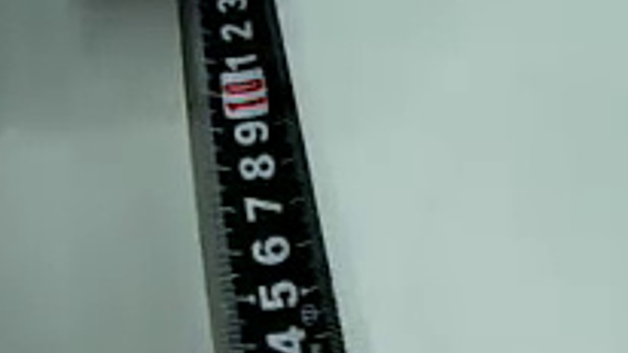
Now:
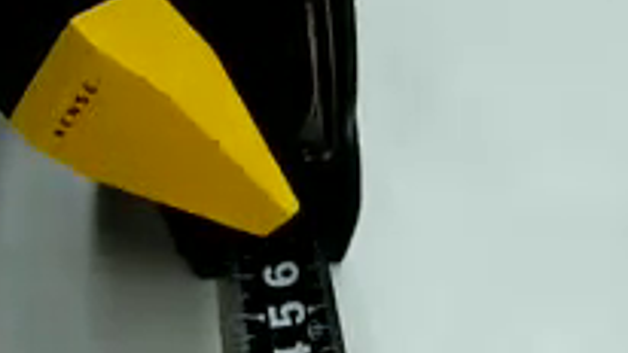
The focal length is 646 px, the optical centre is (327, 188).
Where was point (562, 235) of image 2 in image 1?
out of view
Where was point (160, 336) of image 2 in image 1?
[128, 58]
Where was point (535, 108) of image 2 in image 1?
out of view
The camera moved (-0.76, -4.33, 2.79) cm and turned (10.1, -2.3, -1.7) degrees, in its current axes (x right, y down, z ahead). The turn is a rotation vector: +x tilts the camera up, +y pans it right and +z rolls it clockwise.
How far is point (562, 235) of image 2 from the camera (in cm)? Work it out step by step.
Match in image 1: out of view, so can't triangulate
Estimated depth ≈ 16.5 cm
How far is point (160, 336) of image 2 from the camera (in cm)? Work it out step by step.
Match in image 1: (128, 58)
Lens distortion: too large to triangulate
Estimated depth ≈ 15.2 cm
